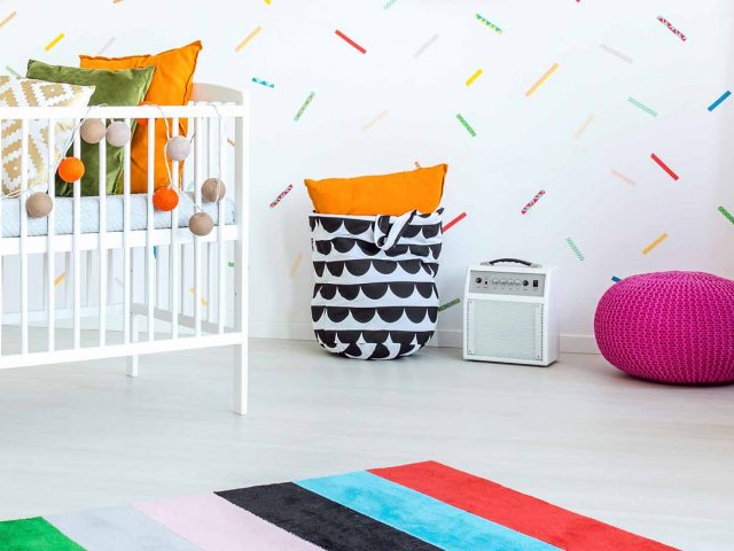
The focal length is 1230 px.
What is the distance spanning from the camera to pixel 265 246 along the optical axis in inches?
153

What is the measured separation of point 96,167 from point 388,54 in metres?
1.26

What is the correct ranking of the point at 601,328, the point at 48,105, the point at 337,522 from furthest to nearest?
the point at 601,328
the point at 48,105
the point at 337,522

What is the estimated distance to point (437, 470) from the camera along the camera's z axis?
2.27 meters

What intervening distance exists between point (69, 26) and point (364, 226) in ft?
4.24

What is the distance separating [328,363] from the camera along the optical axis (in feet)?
11.3

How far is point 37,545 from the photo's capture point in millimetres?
1835

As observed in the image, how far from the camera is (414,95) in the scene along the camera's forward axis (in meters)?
3.71

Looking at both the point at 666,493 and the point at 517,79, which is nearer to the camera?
the point at 666,493

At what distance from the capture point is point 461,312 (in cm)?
375

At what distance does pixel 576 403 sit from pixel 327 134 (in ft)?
4.30

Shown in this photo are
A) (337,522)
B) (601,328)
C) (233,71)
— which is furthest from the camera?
(233,71)

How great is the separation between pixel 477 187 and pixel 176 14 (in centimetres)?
111

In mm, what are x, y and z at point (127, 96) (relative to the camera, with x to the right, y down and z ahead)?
(-545, -407, 2822)

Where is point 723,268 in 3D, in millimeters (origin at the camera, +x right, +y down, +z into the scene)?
(1024, -21, 3509)

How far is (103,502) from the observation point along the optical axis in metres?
2.09

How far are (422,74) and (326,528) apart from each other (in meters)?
2.05

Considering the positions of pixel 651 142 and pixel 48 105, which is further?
pixel 651 142

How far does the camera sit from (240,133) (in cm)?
273

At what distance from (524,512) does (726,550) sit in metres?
0.34

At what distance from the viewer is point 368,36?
3.74 m

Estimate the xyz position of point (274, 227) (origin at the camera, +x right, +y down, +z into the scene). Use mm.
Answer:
(-289, -149, 3869)
